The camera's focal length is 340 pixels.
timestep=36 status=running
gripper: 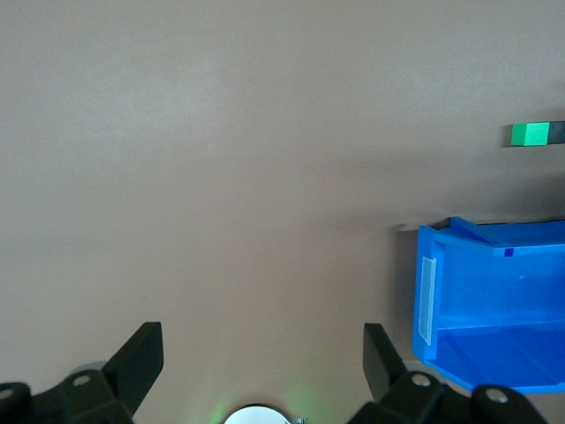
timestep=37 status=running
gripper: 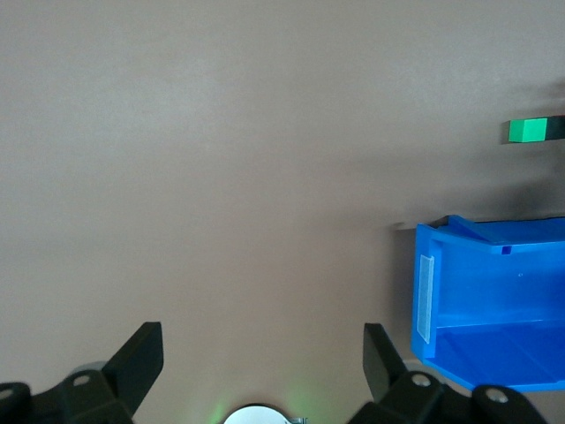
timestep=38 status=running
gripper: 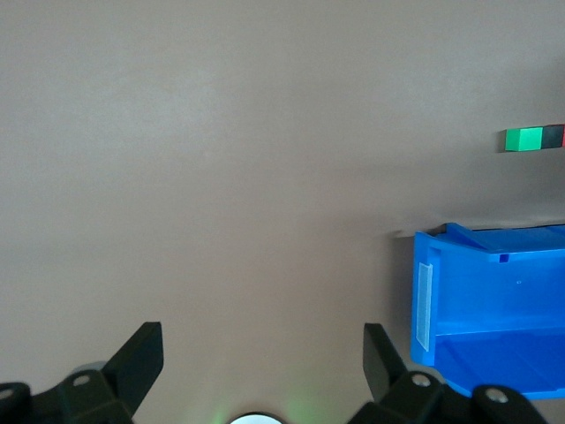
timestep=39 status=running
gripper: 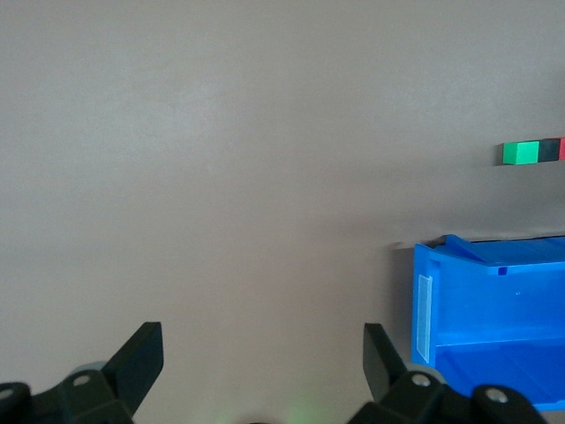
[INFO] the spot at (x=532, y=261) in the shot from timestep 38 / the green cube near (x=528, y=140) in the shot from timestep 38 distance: 0.225 meters
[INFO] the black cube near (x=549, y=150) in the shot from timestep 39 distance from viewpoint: 0.553 meters
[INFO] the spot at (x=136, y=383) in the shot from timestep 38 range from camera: 0.125 meters
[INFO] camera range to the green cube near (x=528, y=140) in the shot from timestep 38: 0.541 meters
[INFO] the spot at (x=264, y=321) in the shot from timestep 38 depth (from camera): 0.638 meters
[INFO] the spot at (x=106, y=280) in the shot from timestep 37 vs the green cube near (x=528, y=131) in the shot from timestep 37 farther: the spot at (x=106, y=280) in the shot from timestep 37
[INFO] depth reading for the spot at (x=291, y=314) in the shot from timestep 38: 0.635 meters
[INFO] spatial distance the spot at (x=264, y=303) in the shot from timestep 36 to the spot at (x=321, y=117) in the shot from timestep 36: 0.346 meters
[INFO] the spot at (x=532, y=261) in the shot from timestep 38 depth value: 0.614 meters
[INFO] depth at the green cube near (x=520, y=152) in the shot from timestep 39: 0.550 meters
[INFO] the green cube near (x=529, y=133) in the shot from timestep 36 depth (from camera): 0.536 meters
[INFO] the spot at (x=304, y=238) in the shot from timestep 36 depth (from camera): 0.604 meters
